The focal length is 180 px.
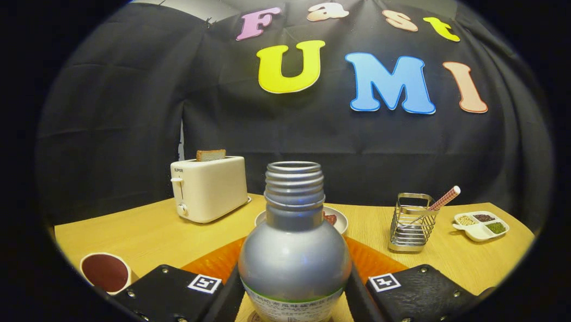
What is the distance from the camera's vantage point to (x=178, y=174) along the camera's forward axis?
36.5cm

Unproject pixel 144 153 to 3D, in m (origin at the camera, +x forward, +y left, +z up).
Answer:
(0.767, 0.792, 0.061)

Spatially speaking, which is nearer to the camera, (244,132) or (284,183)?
(284,183)

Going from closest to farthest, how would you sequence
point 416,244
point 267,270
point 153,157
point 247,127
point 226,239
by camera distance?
point 267,270 < point 416,244 < point 226,239 < point 247,127 < point 153,157

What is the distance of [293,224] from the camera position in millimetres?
82

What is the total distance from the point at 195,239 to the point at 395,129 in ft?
2.141

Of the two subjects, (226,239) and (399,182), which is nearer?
(226,239)

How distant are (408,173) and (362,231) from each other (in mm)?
332

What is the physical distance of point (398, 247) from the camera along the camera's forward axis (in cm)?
21.6

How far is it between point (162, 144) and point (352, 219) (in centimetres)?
103.9

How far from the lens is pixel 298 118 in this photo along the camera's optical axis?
62.6 cm

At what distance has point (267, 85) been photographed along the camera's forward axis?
26.21 inches

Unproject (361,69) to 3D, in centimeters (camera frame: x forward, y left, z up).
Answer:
(52.7, -27.2, 38.8)

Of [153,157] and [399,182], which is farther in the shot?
[153,157]

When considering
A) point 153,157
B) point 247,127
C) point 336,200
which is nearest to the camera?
point 336,200

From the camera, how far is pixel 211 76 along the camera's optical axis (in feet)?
2.655

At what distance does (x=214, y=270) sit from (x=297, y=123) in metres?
0.600

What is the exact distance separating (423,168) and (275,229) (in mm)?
598

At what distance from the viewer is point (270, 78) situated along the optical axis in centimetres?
66.1

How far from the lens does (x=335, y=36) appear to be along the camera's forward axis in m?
0.551

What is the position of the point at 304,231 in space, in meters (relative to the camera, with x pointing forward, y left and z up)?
(0.083, -0.009, -0.040)

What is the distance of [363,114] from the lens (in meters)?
0.539

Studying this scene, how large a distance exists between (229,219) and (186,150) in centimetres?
68.5
